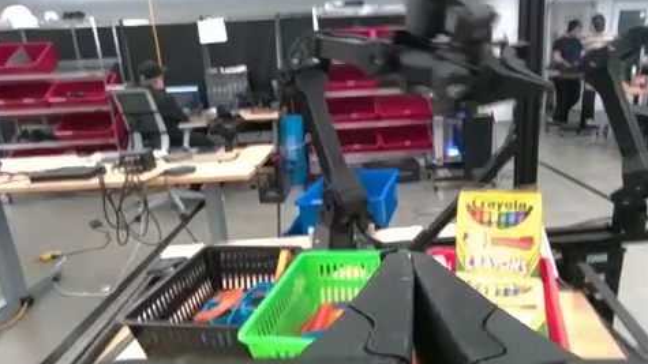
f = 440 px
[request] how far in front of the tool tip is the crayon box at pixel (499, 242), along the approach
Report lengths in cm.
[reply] 26.5
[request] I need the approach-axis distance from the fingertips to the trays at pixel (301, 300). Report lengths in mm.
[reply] 269
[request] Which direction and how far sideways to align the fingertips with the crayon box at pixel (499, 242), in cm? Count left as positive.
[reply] -10.5
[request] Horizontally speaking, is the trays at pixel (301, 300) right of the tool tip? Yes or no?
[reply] no
